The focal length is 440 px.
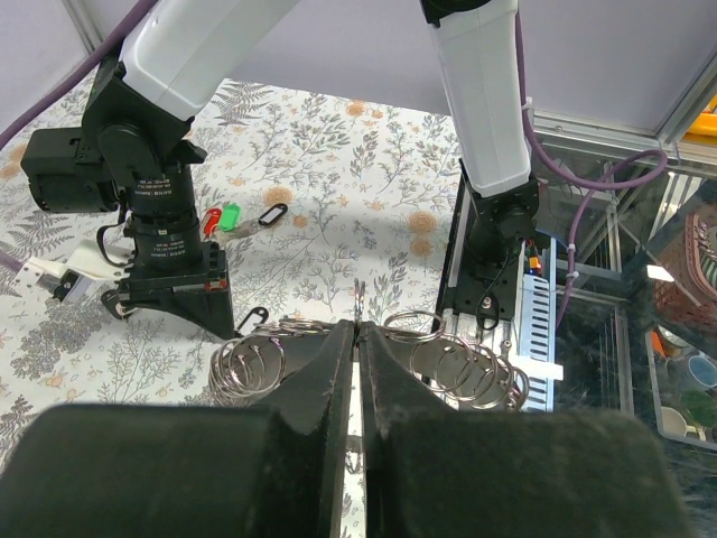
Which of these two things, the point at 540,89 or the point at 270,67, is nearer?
the point at 540,89

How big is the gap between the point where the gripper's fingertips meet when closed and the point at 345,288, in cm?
38.1

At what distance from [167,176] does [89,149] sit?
5.8cm

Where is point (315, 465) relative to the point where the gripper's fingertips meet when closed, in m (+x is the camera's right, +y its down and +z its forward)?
(-0.002, 0.004, -0.099)

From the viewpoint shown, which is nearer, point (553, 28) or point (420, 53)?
point (553, 28)

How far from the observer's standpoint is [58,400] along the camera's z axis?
1.477 feet

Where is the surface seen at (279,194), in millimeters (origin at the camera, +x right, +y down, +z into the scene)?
(-115, -113, 613)

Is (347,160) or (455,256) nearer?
(455,256)

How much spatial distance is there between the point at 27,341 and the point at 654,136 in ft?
3.024

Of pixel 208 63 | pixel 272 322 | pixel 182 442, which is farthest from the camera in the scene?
pixel 272 322

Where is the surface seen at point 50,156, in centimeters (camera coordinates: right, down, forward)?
(-24.1, -9.2, 33.4)

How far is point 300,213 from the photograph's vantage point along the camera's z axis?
594 mm

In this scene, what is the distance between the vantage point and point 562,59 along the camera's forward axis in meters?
0.650

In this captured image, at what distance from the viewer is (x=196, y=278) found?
1.329ft

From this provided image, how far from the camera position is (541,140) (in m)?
0.697

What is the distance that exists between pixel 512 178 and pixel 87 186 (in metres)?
0.371

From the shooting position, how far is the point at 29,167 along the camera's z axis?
33.6 centimetres

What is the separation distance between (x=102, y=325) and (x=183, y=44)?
1.176 ft

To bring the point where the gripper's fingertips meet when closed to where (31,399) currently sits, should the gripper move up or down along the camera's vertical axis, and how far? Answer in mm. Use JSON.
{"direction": "down", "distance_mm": 112}

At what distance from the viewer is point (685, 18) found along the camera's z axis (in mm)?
567

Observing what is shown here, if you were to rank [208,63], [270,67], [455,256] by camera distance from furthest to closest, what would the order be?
1. [270,67]
2. [455,256]
3. [208,63]

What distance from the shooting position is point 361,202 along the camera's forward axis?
60.7 centimetres

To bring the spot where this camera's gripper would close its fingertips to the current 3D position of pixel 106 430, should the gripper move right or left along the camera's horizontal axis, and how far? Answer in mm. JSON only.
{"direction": "left", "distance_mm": 16}

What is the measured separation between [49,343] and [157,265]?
0.674 feet

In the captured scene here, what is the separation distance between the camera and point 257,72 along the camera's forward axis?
0.771 m

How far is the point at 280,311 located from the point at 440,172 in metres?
0.315

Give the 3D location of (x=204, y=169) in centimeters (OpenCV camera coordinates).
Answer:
(-23.0, -15.4, 63.7)
